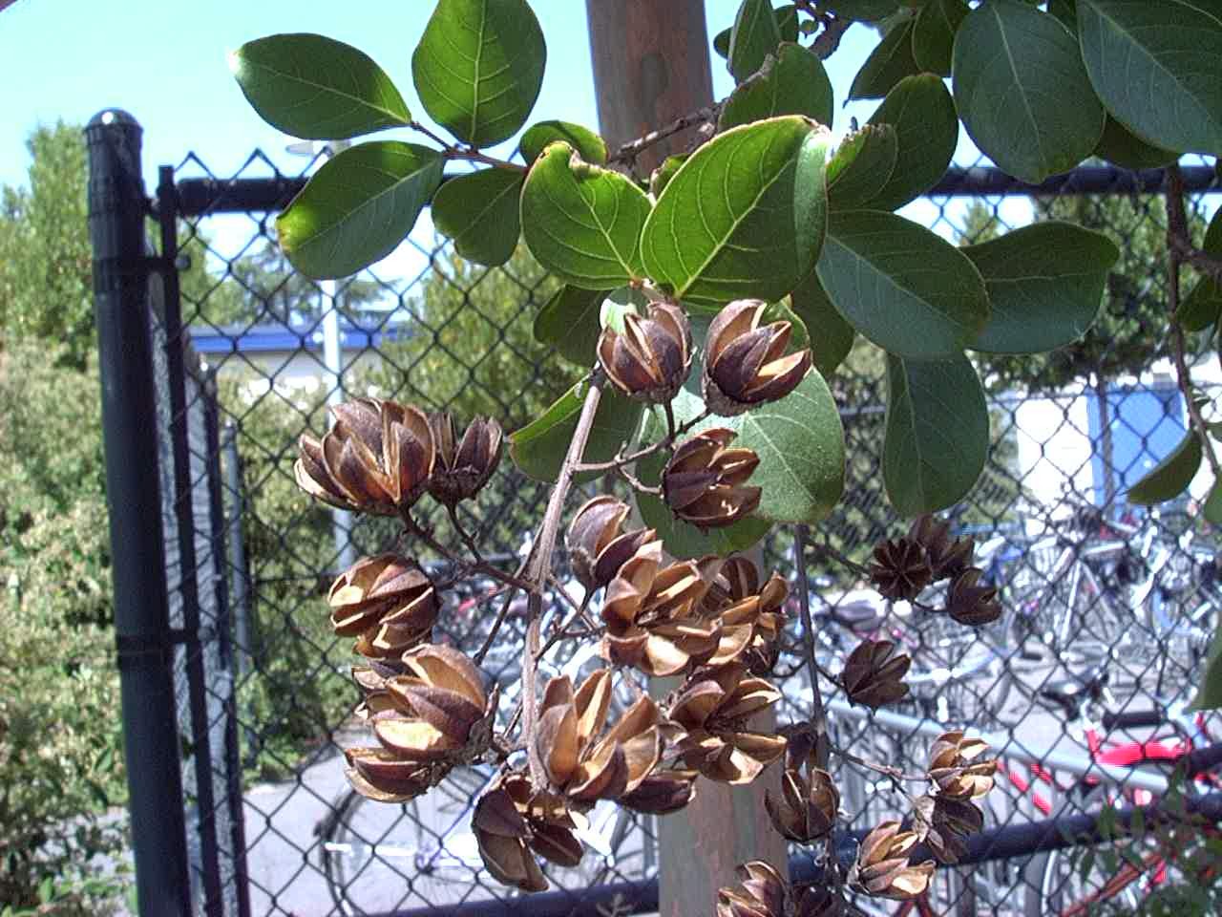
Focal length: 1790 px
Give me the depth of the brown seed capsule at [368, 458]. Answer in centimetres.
18.4 centimetres.
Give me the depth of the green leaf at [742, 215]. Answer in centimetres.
19.0 centimetres.
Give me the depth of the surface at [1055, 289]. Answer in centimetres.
21.0 centimetres.
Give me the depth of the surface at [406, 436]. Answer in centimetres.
18.4 centimetres.
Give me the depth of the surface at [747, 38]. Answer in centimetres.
21.1 centimetres.
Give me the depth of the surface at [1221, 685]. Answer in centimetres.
21.9 centimetres.
